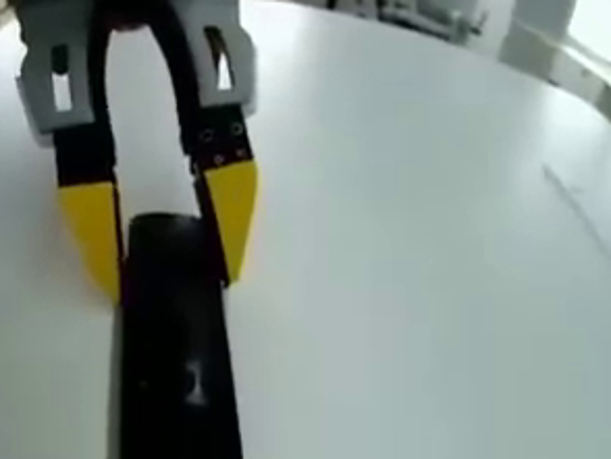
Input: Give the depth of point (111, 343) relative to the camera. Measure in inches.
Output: Around 6 inches
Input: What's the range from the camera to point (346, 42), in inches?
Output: Around 21 inches
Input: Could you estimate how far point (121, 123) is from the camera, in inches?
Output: Around 10 inches
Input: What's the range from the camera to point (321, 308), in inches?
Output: Around 7 inches
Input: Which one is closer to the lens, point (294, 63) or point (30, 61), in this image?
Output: Point (30, 61)
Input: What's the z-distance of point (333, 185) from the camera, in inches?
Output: Around 10 inches
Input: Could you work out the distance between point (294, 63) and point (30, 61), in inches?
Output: Around 12 inches
